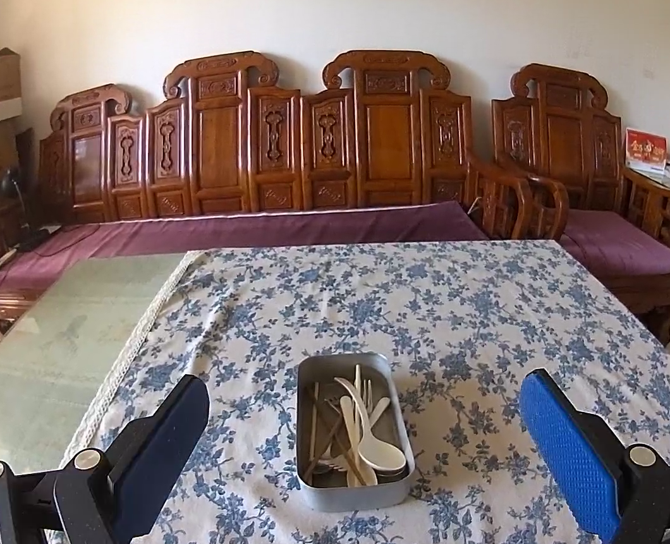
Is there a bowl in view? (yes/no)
no
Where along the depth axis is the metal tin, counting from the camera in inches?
Looking through the camera, the metal tin is about 17.5 in away.
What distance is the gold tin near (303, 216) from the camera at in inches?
No gold tin in view, so I can't say.
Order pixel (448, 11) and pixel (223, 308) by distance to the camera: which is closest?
Between pixel (448, 11) and pixel (223, 308), the one more in the foreground is pixel (223, 308).
